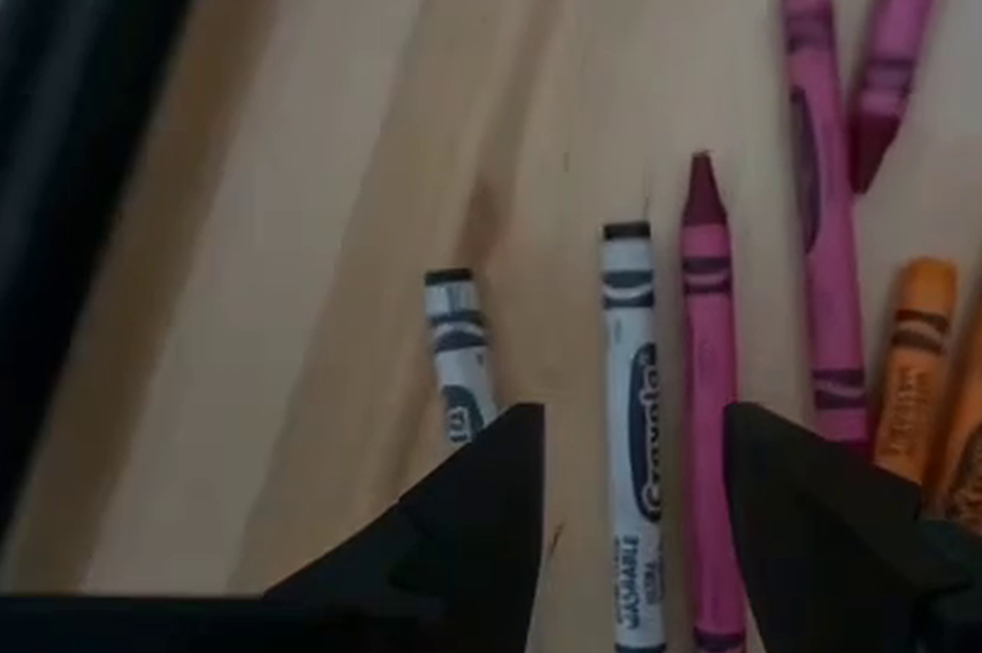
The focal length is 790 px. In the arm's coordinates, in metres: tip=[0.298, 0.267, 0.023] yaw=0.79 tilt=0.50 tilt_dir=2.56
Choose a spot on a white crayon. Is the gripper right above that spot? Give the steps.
White crayon: at (632, 497)
Going straight down, the gripper lands at: (653, 437)
Offset right in the image: about -0.004 m
Offset up in the image: about -0.011 m
Image right, in the arm's axes = (cos(yaw), sin(yaw)) = (cos(0.79), sin(0.79)) = (0.704, 0.710)
Image up, in the arm's axes = (-sin(yaw), cos(yaw)) = (-0.710, 0.704)
Move = offset right * image right + offset up * image up = -0.004 * (0.704, 0.710) + (-0.011) * (-0.710, 0.704) = (0.005, -0.011) m
Target = tip + move = (0.298, 0.267) + (0.005, -0.011) = (0.303, 0.256) m
Distance to move = sqrt(0.005^2 + (-0.011)^2) = 0.012 m
Lined up (within 0.02 m)? 0.012 < 0.02, so yes
